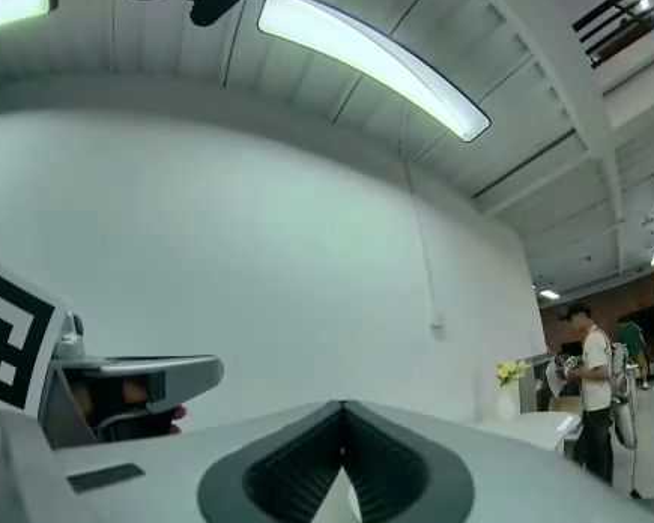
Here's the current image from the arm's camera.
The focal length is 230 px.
From the camera's viewpoint, the closer of the surface at [441, 161] and the surface at [333, 260] is the surface at [333, 260].
In the real scene, the surface at [441, 161] and the surface at [310, 236] are separated by 1383 mm, point to point.
The surface at [328, 83] has a depth from the camera of 1177 mm.
Of the surface at [310, 236] and the surface at [526, 355], the camera is closer to the surface at [310, 236].
From the viewpoint of this photo, the surface at [538, 175] is 1411 mm away.
